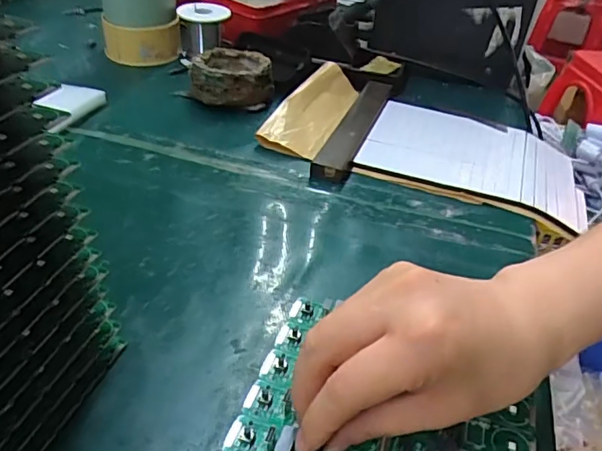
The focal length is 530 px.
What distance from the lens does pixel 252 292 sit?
359mm

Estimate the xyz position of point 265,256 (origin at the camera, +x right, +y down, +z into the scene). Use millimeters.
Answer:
(-26, 23, 388)

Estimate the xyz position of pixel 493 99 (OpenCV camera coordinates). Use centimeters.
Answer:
(23.4, -15.3, 63.9)

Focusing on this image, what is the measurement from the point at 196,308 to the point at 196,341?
27 mm

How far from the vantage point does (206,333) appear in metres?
0.33

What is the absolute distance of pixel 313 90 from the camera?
1.865 ft

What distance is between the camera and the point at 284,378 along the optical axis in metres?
0.27

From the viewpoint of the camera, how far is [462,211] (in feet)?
1.50

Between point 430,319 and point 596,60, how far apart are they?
179.2 cm

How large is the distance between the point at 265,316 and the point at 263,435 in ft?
0.35

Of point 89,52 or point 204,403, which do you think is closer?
point 204,403

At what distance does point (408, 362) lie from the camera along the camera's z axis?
7.71 inches

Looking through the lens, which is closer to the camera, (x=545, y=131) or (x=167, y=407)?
(x=167, y=407)

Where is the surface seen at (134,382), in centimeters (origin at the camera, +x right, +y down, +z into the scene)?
(-9.4, 8.8, 29.6)

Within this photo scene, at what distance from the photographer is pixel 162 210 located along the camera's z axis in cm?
42.0

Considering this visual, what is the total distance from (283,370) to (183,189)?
0.725 feet

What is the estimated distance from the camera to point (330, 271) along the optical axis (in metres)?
0.38

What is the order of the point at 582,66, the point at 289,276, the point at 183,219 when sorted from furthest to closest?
the point at 582,66 > the point at 183,219 > the point at 289,276

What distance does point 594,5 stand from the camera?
2354mm

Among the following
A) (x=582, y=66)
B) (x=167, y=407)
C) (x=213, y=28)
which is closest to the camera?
(x=167, y=407)

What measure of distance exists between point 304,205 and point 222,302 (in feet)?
0.42

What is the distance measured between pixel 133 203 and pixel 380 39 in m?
0.39

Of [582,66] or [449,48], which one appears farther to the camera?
[582,66]
